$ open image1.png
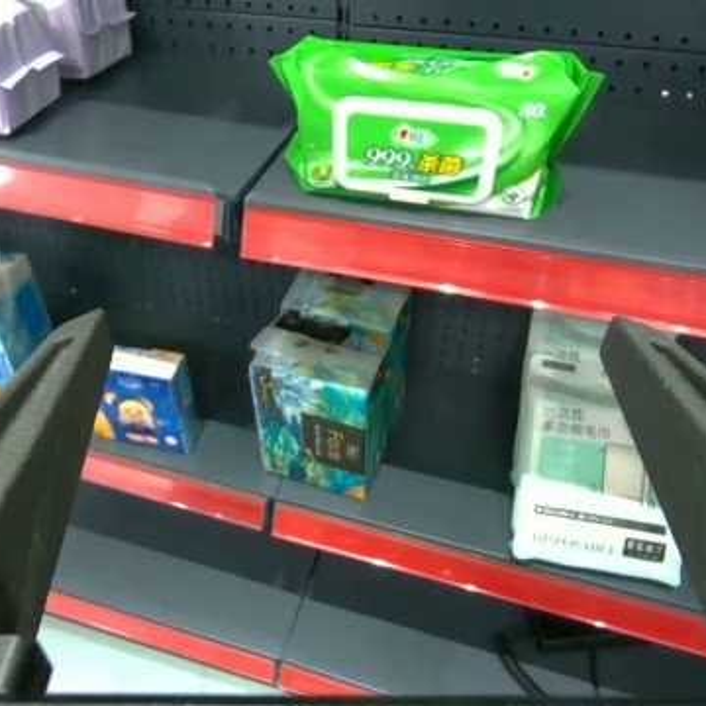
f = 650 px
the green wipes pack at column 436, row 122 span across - 10.7 cm.
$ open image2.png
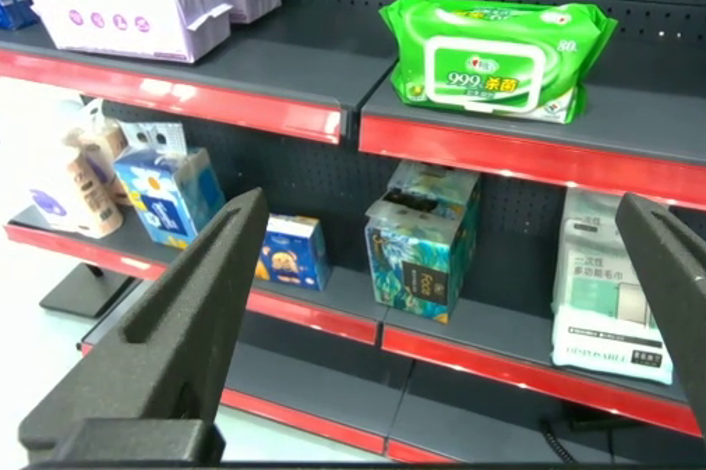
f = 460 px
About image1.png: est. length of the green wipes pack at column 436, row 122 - 18.4 cm.
